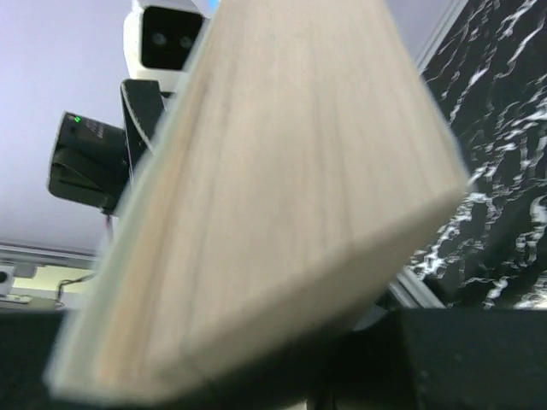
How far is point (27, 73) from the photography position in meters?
0.543

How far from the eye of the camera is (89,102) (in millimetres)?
586

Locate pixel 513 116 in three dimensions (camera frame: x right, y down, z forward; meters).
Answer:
(0.330, -0.129, 0.462)

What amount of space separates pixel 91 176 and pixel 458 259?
477mm

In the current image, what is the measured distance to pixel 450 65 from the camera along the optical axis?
0.567 m

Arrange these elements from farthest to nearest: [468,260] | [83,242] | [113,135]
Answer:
[83,242] > [468,260] > [113,135]

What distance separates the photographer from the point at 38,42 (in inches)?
20.48

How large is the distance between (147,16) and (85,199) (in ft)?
0.522

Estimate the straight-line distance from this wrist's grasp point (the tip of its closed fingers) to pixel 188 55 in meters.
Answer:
0.169

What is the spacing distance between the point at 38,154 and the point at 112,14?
29.7cm

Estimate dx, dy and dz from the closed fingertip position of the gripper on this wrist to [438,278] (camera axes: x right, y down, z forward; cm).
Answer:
(24.5, 8.6, 35.4)

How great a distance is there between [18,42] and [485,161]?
2.396 feet

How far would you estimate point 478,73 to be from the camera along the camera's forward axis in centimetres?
52.1

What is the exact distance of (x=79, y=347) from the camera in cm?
3.2

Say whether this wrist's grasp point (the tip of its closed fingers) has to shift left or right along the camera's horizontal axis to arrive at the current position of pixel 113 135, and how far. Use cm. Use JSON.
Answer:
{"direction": "left", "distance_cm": 13.3}

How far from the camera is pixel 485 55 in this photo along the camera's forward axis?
51.6cm

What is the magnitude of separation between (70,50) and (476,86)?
650 millimetres

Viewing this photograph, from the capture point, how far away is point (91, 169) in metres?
0.269

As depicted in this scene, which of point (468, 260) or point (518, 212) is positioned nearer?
point (518, 212)

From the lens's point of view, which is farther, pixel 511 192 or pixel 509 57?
pixel 509 57

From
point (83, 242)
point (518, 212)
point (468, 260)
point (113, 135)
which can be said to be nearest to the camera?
point (113, 135)

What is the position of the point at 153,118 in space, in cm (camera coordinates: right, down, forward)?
(-7.5, -5.5, 20.3)

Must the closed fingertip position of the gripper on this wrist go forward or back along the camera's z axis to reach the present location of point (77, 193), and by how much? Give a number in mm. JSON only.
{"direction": "forward", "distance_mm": 132}

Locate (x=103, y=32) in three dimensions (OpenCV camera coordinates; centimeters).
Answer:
(-27.6, -28.0, 52.7)

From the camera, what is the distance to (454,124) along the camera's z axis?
538mm

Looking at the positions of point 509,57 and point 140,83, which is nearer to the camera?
point 140,83

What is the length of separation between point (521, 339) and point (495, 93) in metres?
0.577
